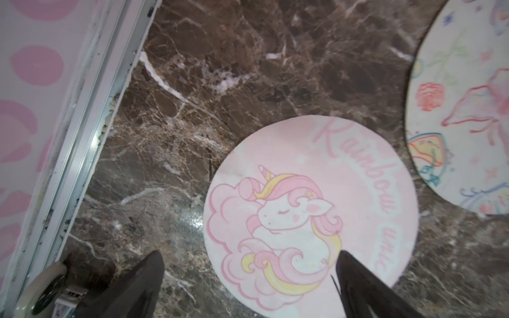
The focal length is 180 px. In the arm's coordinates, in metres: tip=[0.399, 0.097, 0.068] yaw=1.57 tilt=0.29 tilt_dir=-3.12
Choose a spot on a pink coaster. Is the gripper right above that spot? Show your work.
Pink coaster: pixel (311, 191)
Spot straight below the gripper: (250, 209)
Offset right in the picture ~ 0.049 m
Offset up in the picture ~ 0.016 m
Picture right, in the arm's axes = (cos(yaw), sin(yaw)) = (cos(1.57), sin(1.57)) = (0.001, 1.000)
Picture up, in the arm's axes = (-sin(yaw), cos(yaw)) = (-1.000, 0.001)
Move = offset right * picture right + offset up * picture up = 0.049 * (0.001, 1.000) + 0.016 * (-1.000, 0.001) = (-0.016, 0.049) m
New position = tip + move = (0.399, 0.097) + (-0.016, 0.049) = (0.383, 0.146) m
Length of the move = sqrt((-0.016)**2 + 0.049**2) = 0.052 m
Lined up (within 0.02 m)? 0.052 >= 0.02, so no
